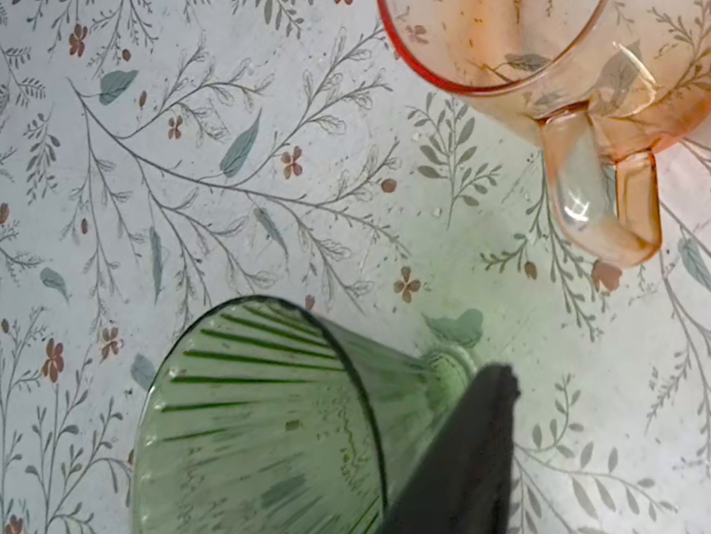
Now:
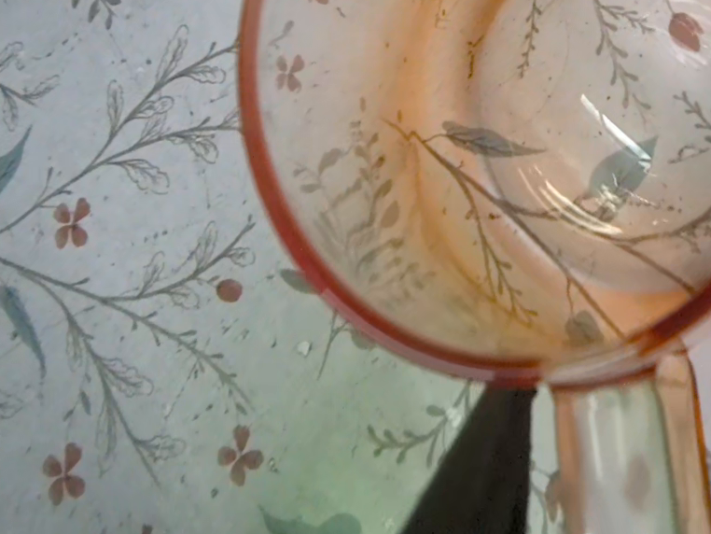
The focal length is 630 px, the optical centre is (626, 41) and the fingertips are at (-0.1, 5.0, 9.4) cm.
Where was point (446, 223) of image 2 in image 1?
[517, 118]
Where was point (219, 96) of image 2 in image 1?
[369, 67]
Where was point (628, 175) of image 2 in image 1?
[625, 71]
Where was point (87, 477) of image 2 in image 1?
[320, 313]
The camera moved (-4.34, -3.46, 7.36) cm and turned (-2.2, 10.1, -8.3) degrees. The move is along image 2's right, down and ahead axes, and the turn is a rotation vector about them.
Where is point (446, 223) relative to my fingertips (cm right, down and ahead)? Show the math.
Same point in image 1: (517, 118)
Lens distortion: small
Corrected for the turn = (517, 118) rotated by (2.2, -10.1, 8.3) degrees = (390, 71)
Shift in y = 71 - 223 = -152 px
Pixels from centre = 71 - 41 = 30 px
Depth = (focal length * move down - pixels from centre * move ahead) / shift = (630 * (-3.46) - 30 * 7.36) / (-152) = (-2179.8 - 220.8) / (-152) = -2400.6 / (-152) = 15.8 cm
Right of the camera ~ -4.5 cm
Down from the camera ~ 4.3 cm
Offset = (right, down, depth) - fingertips = (-4.5, 4.3, 15.8) - (-0.1, 5.0, 9.4) = (-4.4, -0.7, 6.4) cm
If I closed now, would that point be between the fingertips? no
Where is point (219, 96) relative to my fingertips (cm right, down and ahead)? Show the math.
Same point in image 1: (369, 67)
Lens distortion: small
Corrected for the turn = (369, 67) rotated by (2.2, -10.1, 8.3) degrees = (229, -5)
Shift in y = -5 - 96 = -101 px
Pixels from centre = -5 - 41 = -46 px
Depth = (focal length * move down - pixels from centre * move ahead) / shift = (630 * (-3.46) - (-46) * 7.36) / (-101) = (-2179.8 - (-338.56)) / (-101) = -1841.24 / (-101) = 18.2 cm
Right of the camera = (x - centre x) * depth / focal length = (219 - 626) * 18.2 / 630 = -11.8 cm
Down from the camera = (y - centre y) * depth / focal length = (96 - 41) * 18.2 / 630 = 1.6 cm
Offset = (right, down, depth) - fingertips = (-11.8, 1.6, 18.2) - (-0.1, 5.0, 9.4) = (-11.7, -3.4, 8.8) cm
If I closed now, would that point be between the fingertips? no
